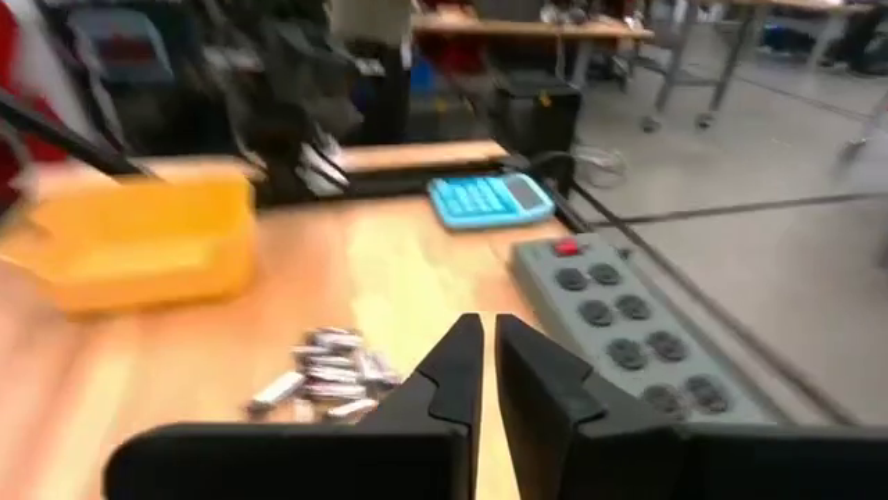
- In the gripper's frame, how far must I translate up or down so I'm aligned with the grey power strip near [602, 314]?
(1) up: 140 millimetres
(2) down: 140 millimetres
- 2
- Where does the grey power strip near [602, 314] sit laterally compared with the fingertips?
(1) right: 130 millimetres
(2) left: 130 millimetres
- 1
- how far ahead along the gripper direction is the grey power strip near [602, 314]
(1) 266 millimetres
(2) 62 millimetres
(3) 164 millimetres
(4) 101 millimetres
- 1
